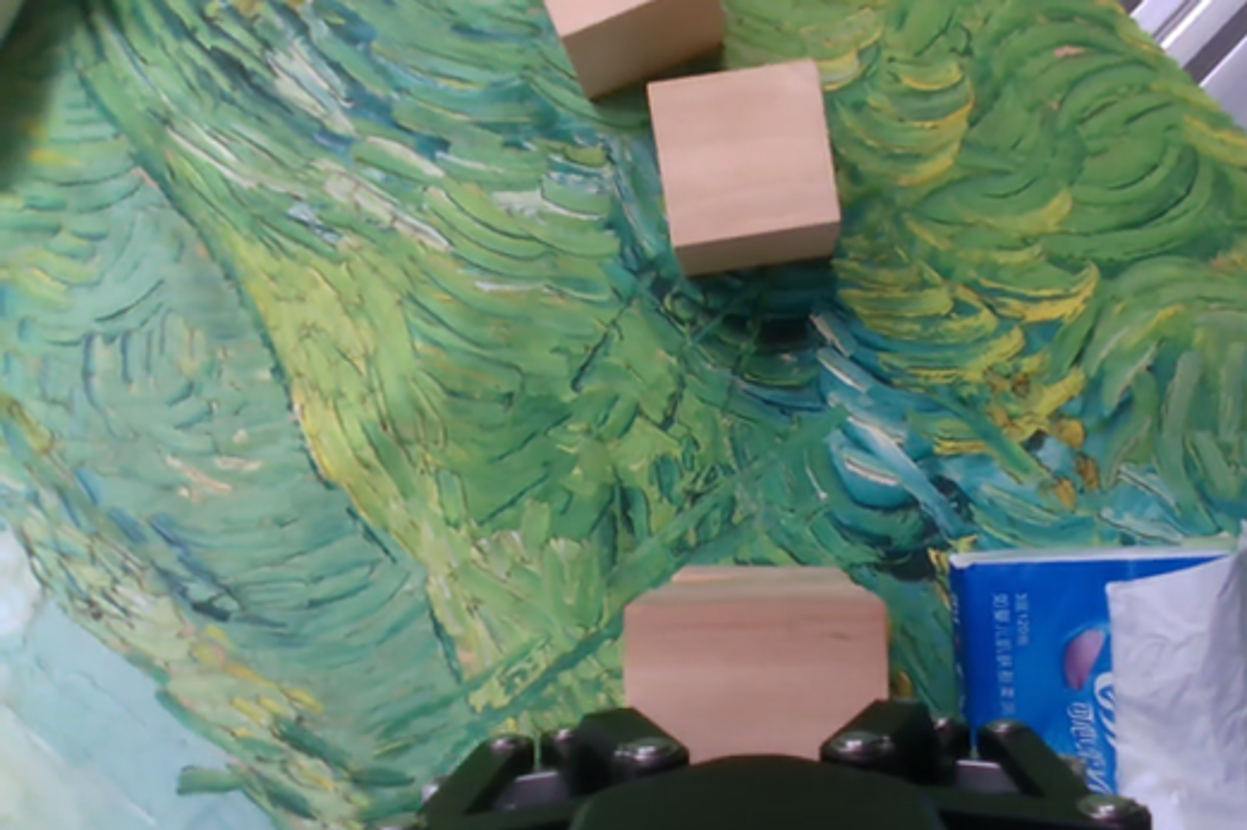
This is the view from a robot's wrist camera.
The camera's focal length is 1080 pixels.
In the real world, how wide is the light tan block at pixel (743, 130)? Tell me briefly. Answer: Width-wise, the light tan block at pixel (743, 130) comes in at 5.9 centimeters.
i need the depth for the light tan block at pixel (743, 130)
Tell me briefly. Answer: The light tan block at pixel (743, 130) is at a depth of 37.9 centimeters.
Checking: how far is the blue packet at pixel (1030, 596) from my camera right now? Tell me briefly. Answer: In camera coordinates, the blue packet at pixel (1030, 596) has a depth of 37.7 centimeters.
